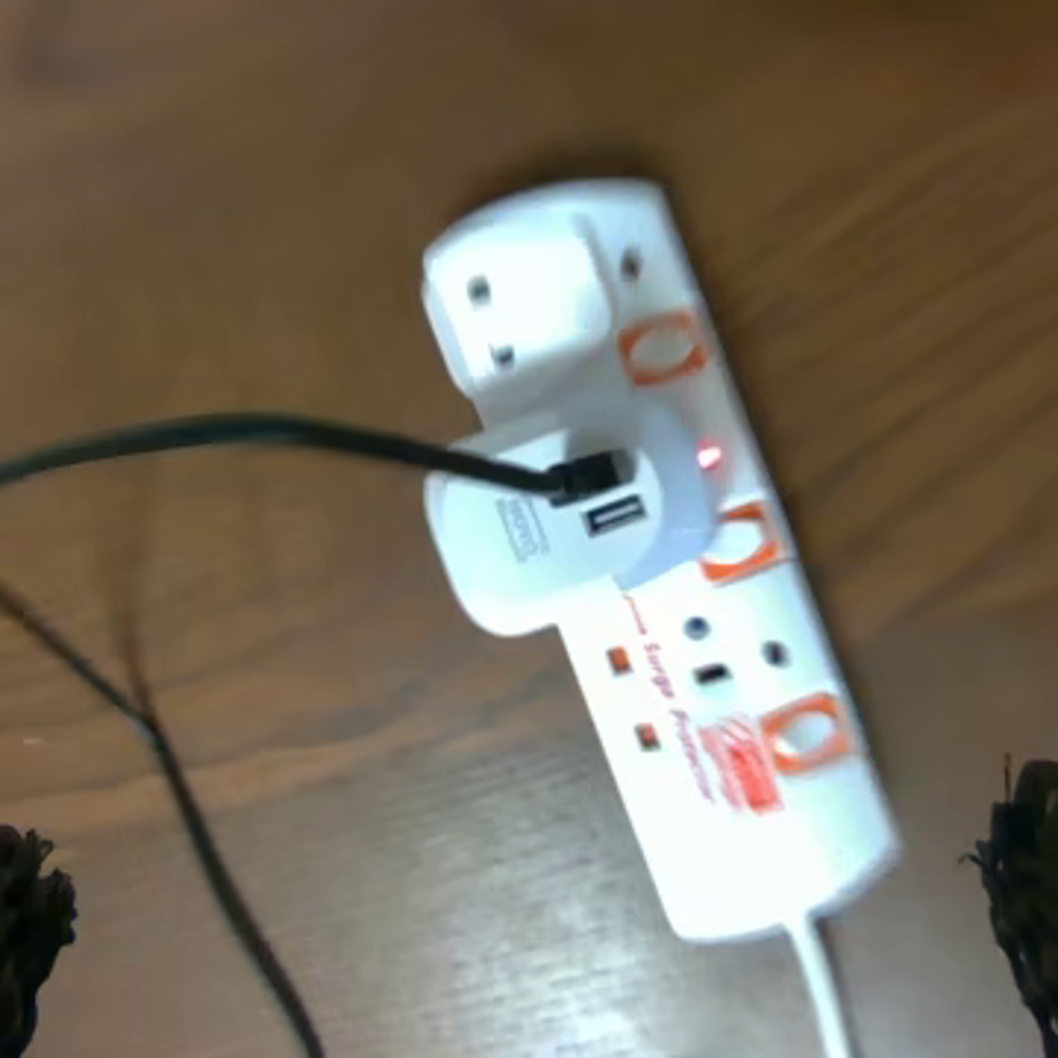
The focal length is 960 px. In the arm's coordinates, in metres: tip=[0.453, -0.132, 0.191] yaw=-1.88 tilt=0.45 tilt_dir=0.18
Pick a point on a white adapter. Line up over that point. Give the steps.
White adapter: at (653, 568)
Going straight down, the gripper lands at: (628, 635)
Gap right in the picture ≈ 0.009 m
Gap up in the picture ≈ 0.021 m
Picture right, in the arm's axes = (cos(yaw), sin(yaw)) = (cos(-1.88), sin(-1.88)) = (-0.304, -0.953)
Picture up, in the arm's axes = (-sin(yaw), cos(yaw)) = (0.953, -0.304)
Move = gap right × picture right + gap up × picture up = 0.009 × (-0.304, -0.953) + 0.021 × (0.953, -0.304) = (0.017, -0.015) m
Target = tip + move = (0.453, -0.132) + (0.017, -0.015) = (0.470, -0.147) m
Length of the move = √(0.017² + (-0.015)²) = 0.023 m
Lined up to begin with (within 0.02 m)? 0.023 ≥ 0.02, so no
